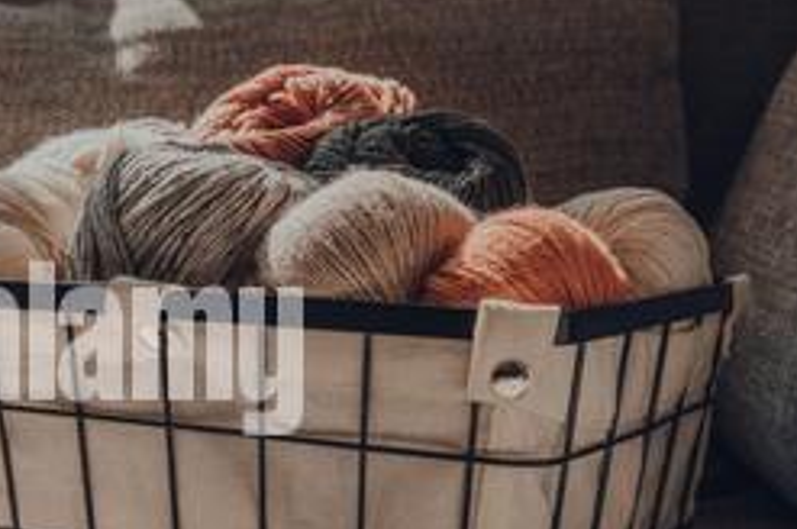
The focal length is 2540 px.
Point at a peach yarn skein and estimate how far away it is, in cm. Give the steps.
Location: (298, 108)
Endpoints: (195, 127), (411, 91)
Apparent span = √((411 − 195)² + (127 − 91)²) = 219 px
Physical span ≈ 10.3 cm
Distance from the camera = focal length × physical span ÷ apparent span = 2540 × 10.3 ÷ 219 = 119.5 cm
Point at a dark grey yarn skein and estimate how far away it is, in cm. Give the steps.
Location: (182, 214)
Endpoints: (75, 237), (314, 185)
Apparent span = √((314 − 75)² + (237 − 185)²) = 245 px
Physical span ≈ 10.5 cm
Distance from the camera = focal length × physical span ÷ apparent span = 2540 × 10.5 ÷ 245 = 108.9 cm
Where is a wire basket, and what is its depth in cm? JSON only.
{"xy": [333, 511], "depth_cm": 109.0}
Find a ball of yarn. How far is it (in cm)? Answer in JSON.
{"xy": [20, 208], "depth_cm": 116.1}
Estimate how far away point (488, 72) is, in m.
1.396
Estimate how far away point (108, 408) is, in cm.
112.5
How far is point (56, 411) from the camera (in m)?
1.139
